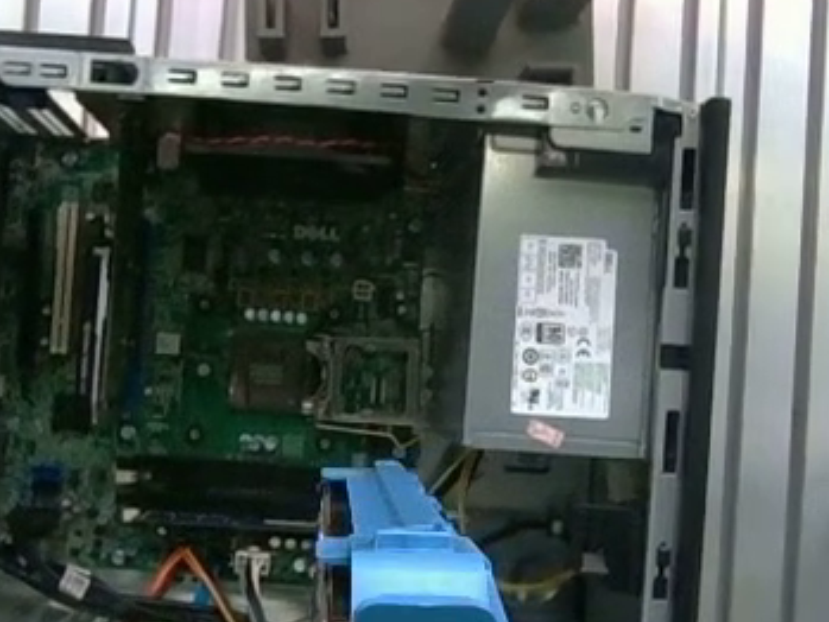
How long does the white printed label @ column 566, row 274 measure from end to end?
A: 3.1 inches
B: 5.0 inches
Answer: A
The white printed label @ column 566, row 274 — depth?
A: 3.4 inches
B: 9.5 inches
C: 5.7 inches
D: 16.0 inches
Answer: D
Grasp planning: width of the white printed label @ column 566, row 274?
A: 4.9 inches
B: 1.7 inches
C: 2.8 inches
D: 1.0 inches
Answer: B
